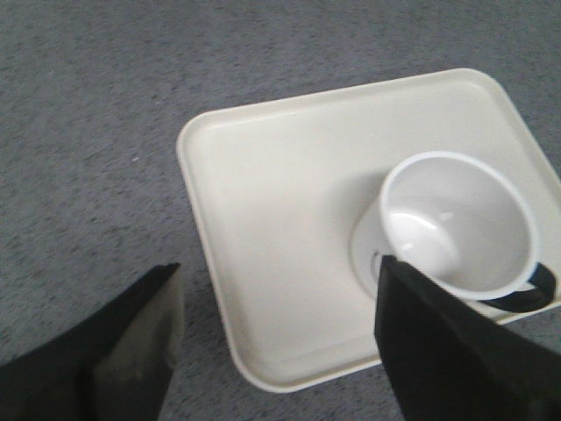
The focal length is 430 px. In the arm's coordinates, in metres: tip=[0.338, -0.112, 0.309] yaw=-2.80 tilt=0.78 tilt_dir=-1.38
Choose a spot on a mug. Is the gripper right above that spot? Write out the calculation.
Mug: pixel (447, 214)
Spot straight below the gripper: (227, 354)
Offset right in the picture ≈ 0.153 m
Offset up in the picture ≈ 0.101 m
Picture right, in the arm's axes = (cos(yaw), sin(yaw)) = (cos(-2.80), sin(-2.80)) = (-0.942, -0.335)
Picture up, in the arm's axes = (-sin(yaw), cos(yaw)) = (0.335, -0.942)
Move = offset right × picture right + offset up × picture up = 0.153 × (-0.942, -0.335) + 0.101 × (0.335, -0.942) = (-0.110, -0.146) m
Goal = tip + move = (0.338, -0.112) + (-0.110, -0.146) = (0.228, -0.258) m
Distance to move = √((-0.110)² + (-0.146)²) = 0.183 m
Lined up (within 0.02 m)? 0.183 ≥ 0.02, so no
